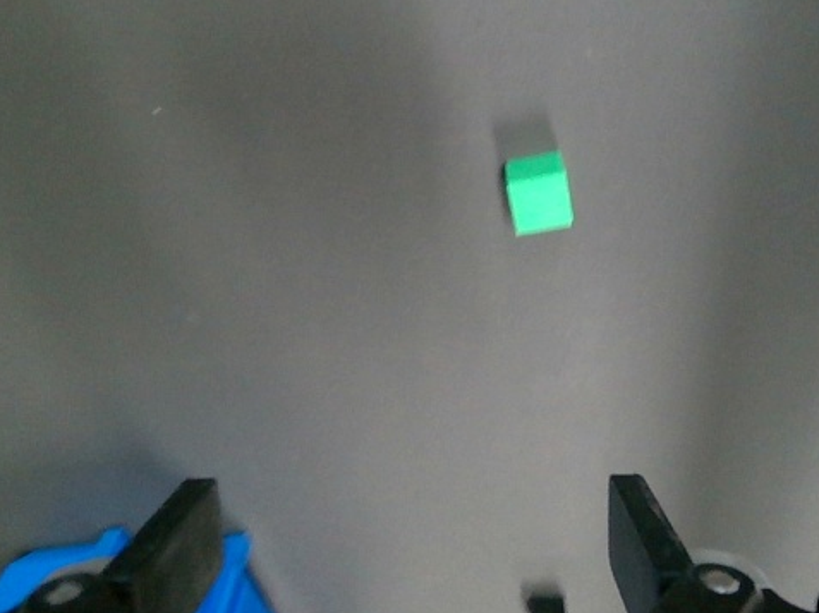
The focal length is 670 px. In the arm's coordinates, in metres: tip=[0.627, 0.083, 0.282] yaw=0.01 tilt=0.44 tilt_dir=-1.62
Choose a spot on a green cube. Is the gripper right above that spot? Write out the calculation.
Green cube: at (539, 196)
Where the gripper would land: (450, 135)
Gap right in the picture ≈ 0.054 m
Gap up in the picture ≈ -0.026 m
Picture right, in the arm's axes = (cos(yaw), sin(yaw)) = (cos(0.01), sin(0.01)) = (1.000, 0.010)
Picture up, in the arm's axes = (-sin(yaw), cos(yaw)) = (-0.010, 1.000)
Move = gap right · picture right + gap up · picture up = 0.054 · (1.000, 0.010) + (-0.026) · (-0.010, 1.000) = (0.054, -0.025) m
Target = tip + move = (0.627, 0.083) + (0.054, -0.025) = (0.681, 0.058) m
Length of the move = √(0.054² + (-0.025)²) = 0.060 m
Lined up (within 0.02 m)? 0.060 ≥ 0.02, so no
